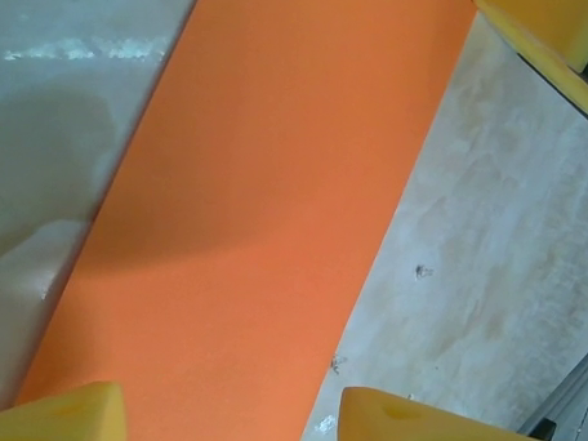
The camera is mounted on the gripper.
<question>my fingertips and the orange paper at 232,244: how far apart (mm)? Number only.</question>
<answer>42</answer>
